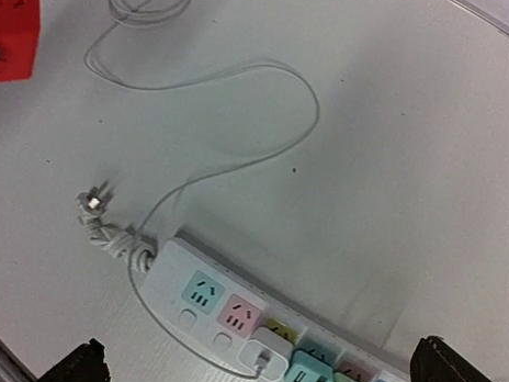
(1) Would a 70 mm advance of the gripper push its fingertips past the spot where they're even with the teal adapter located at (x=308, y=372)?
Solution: No
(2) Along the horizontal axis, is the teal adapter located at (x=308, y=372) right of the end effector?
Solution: Yes
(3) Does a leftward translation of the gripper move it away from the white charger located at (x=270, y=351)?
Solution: Yes
